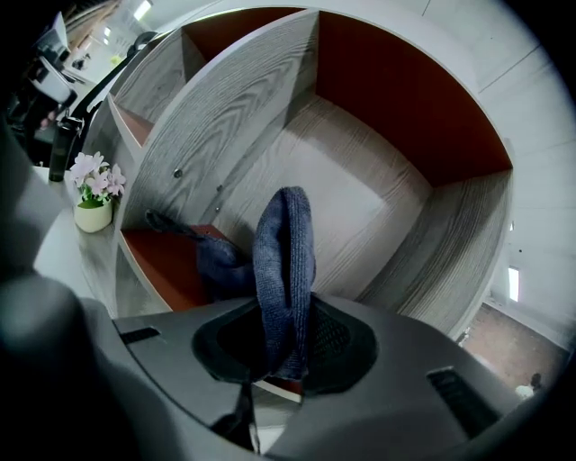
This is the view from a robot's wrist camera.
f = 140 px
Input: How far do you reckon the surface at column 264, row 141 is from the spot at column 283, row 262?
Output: Looks like 17.1cm.
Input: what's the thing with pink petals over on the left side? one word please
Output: flowers
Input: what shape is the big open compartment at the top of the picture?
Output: roughly rectangular, like a box
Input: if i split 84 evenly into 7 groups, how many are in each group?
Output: each group gets 12.
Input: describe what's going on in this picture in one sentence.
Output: a gripper is holding a dark blue piece of fabric in front of a wood-grain shelf unit with reddish-brown panels, with a small pot of pink flowers off to the left.
